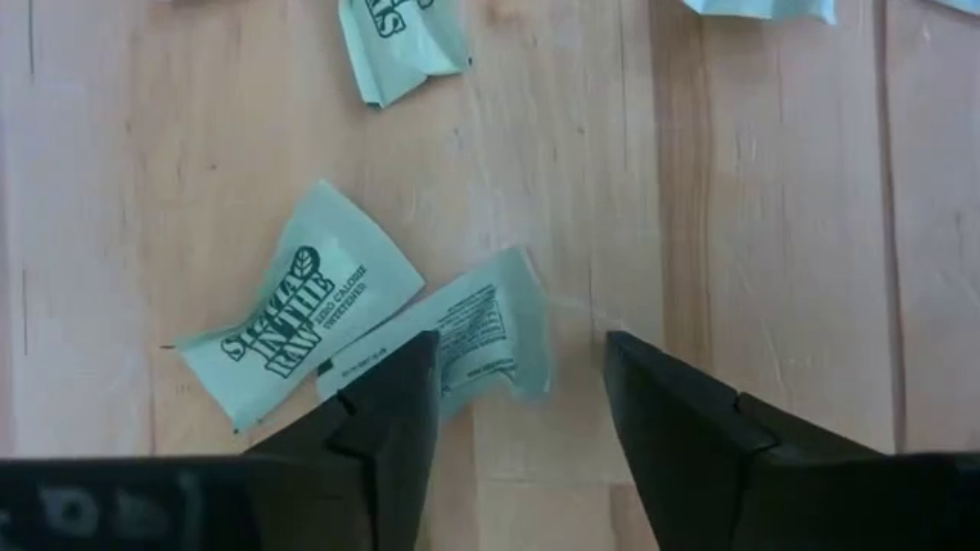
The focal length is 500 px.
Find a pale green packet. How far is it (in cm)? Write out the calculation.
Pixel: (403, 32)
Endpoints: (351, 56), (459, 27)
Size in the image = √((459 − 351)² + (56 − 27)²) = 112 px
Physical size ≈ 2.6 cm
Distance from the camera = focal length × physical size / size in the image = 500 × 2.6 / 112 = 11.6 cm
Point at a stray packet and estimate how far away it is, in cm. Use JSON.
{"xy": [342, 280], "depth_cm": 11.9}
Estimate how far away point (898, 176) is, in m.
0.098
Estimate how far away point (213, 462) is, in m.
0.035
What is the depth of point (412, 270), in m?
0.116
